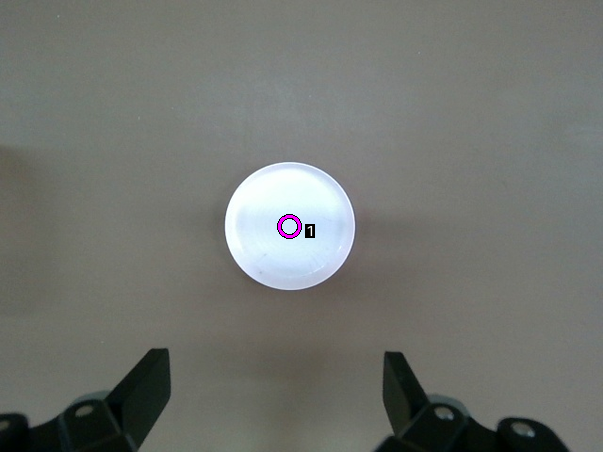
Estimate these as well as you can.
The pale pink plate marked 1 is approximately one hundred eighty-six millimetres in width.
